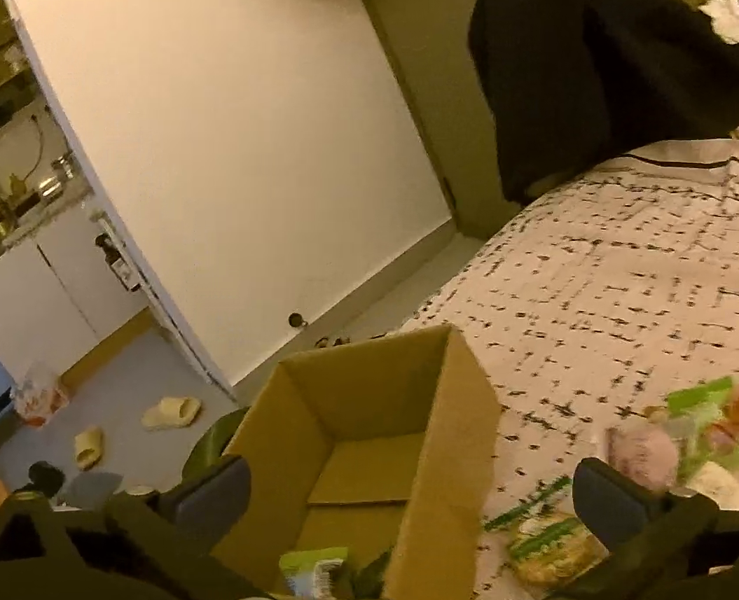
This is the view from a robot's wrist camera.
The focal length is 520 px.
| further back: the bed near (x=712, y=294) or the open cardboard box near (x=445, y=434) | the bed |
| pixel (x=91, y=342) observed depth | 226.2cm |
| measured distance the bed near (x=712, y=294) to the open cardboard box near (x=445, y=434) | 26.5cm |
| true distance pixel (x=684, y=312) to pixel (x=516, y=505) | 20.9cm |
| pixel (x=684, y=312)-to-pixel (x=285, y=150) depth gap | 102.8cm |
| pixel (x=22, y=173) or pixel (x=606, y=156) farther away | pixel (x=22, y=173) |
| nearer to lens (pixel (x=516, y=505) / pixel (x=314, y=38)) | pixel (x=516, y=505) |
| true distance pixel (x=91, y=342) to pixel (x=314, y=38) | 174.8cm |
